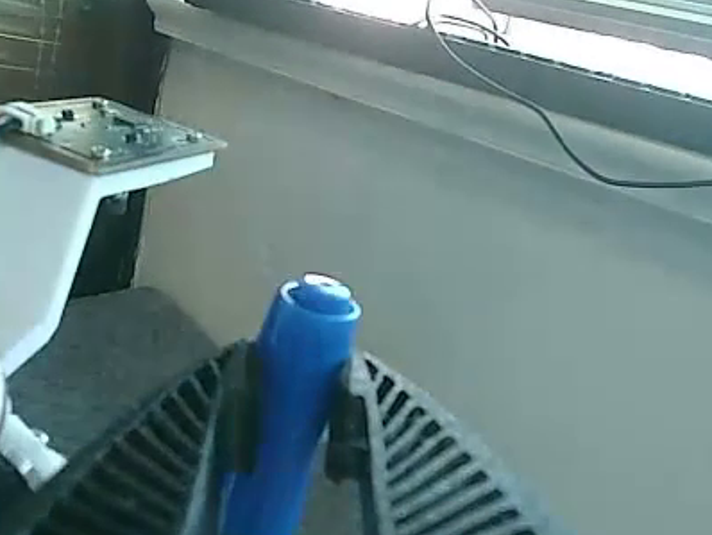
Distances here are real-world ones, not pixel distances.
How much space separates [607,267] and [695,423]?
0.090 meters

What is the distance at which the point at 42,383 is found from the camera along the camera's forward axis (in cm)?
57.7

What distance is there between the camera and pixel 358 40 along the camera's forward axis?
1.606 feet

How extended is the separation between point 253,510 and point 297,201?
46.9 centimetres

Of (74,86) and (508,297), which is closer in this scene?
(508,297)

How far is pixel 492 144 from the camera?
1.474 feet

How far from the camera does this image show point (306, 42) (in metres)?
0.523

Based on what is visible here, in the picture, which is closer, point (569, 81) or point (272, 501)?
point (272, 501)

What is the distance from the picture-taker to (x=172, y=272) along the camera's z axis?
70.5 cm

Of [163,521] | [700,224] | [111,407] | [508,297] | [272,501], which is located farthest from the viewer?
[111,407]

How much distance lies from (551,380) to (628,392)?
0.046m

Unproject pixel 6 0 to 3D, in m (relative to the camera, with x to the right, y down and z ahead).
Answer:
(-0.263, -0.201, 0.594)

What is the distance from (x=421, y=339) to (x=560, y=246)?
0.398 ft

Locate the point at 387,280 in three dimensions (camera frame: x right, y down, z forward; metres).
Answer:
(0.021, 0.008, 0.547)

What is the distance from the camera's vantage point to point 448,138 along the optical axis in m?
0.493

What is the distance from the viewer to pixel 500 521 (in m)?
0.092

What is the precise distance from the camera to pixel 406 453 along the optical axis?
105 millimetres
